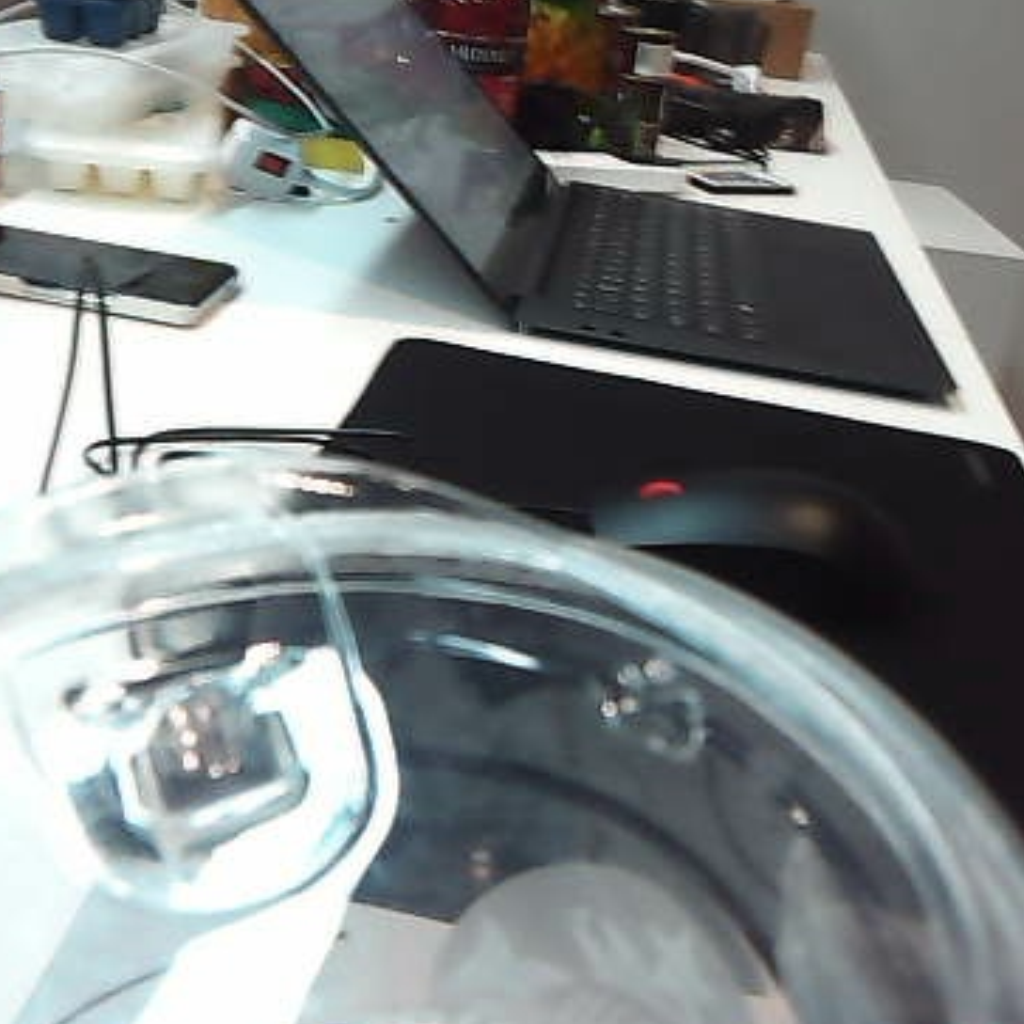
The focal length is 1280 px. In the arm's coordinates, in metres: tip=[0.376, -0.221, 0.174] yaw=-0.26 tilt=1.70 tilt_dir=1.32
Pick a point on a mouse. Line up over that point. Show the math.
Mouse: at (754, 537)
Going straight down, the gripper lands: below the picture
Offset right in the picture ≈ 0.116 m
Offset up in the picture ≈ 0.302 m
Picture right, in the arm's axes = (cos(yaw), sin(yaw)) = (cos(-0.26), sin(-0.26)) = (0.966, -0.257)
Picture up, in the arm's axes = (-sin(yaw), cos(yaw)) = (0.257, 0.966)
Move = offset right * picture right + offset up * picture up = 0.116 * (0.966, -0.257) + 0.302 * (0.257, 0.966) = (0.190, 0.262) m
Goal = tip + move = (0.376, -0.221) + (0.190, 0.262) = (0.566, 0.041) m
Length of the move = sqrt(0.190^2 + 0.262^2) = 0.324 m
Lined up to begin with (within 0.02 m)? 0.324 >= 0.02, so no
